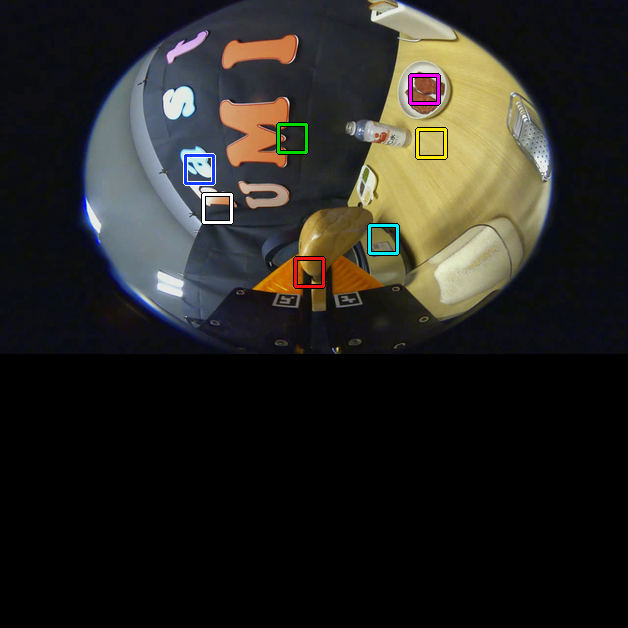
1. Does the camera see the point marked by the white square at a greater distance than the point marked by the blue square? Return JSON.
{"estimate": true}
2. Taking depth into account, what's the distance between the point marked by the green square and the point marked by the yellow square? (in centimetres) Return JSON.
{"estimate_cm": 51.1}
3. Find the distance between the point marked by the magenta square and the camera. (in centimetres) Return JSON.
{"estimate_cm": 25.2}
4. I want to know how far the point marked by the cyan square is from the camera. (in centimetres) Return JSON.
{"estimate_cm": 32.9}
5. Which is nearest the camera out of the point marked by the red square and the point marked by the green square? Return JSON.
{"estimate": "point marked by the red square"}
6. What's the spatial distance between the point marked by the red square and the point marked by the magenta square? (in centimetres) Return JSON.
{"estimate_cm": 45.3}
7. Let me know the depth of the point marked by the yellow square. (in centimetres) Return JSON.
{"estimate_cm": 28.3}
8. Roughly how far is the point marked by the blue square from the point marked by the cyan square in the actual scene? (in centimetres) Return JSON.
{"estimate_cm": 91.4}
